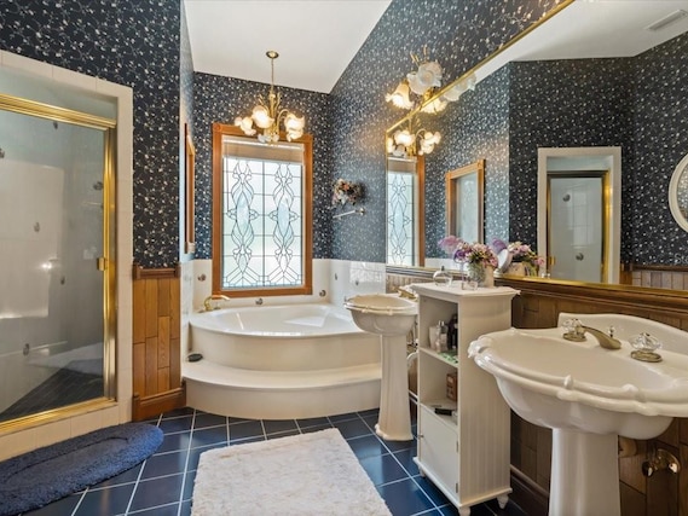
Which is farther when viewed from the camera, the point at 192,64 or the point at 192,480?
the point at 192,64

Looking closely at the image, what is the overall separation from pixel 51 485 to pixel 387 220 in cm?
271

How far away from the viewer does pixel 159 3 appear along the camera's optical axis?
103 inches

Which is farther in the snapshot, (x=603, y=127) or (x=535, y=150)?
(x=535, y=150)

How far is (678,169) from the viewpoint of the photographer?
105 cm

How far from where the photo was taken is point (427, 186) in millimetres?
2389

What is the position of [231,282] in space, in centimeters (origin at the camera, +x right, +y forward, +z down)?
(-137, 429, 30)

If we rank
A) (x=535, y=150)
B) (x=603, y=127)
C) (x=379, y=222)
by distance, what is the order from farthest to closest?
1. (x=379, y=222)
2. (x=535, y=150)
3. (x=603, y=127)

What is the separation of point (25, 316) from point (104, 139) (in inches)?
55.5

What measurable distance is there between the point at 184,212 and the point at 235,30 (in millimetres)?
1778

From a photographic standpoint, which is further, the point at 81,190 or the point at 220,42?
the point at 220,42

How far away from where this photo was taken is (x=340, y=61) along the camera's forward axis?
3.84 meters

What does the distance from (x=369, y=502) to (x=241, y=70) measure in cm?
430

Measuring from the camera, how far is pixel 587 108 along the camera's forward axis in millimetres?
1315

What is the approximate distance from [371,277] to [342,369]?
3.09 feet

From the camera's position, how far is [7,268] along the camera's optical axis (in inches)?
93.2

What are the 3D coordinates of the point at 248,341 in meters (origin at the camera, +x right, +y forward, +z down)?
(-0.77, 2.83, 0.68)

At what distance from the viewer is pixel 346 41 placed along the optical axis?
3499 millimetres

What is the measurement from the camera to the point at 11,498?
1677 millimetres

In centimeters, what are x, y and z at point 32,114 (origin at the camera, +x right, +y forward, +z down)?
(-200, 226, -92)

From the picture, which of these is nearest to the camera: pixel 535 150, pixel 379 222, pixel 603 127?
pixel 603 127

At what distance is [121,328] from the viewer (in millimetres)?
2473

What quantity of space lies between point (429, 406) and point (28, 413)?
97.4 inches
